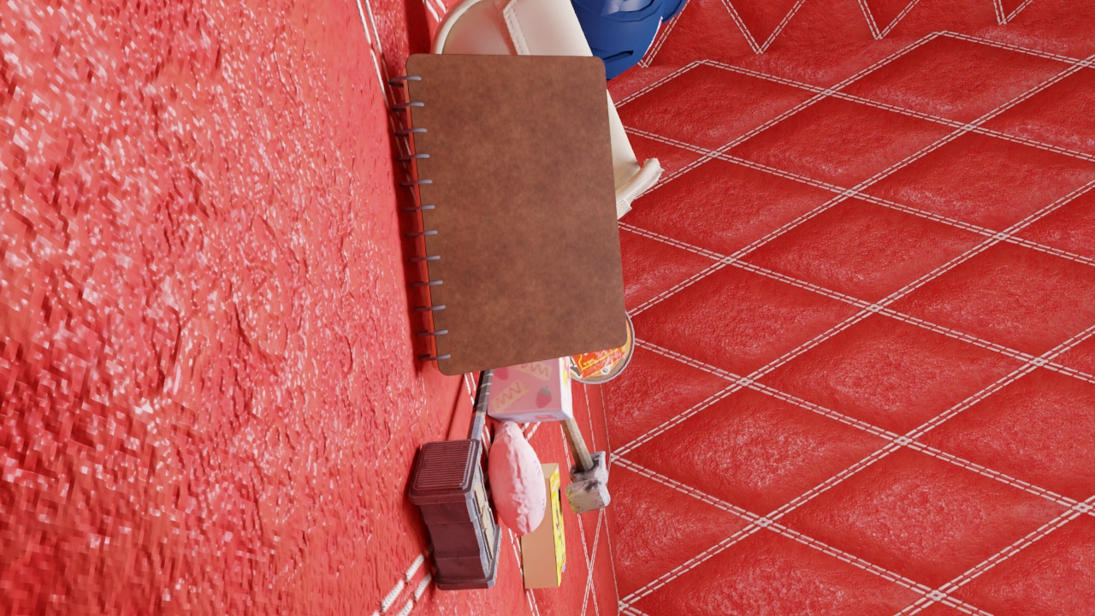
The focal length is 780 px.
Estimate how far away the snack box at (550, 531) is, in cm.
94.5
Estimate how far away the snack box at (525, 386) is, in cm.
82.4
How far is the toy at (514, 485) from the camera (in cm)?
78.0
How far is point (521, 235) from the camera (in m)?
0.573
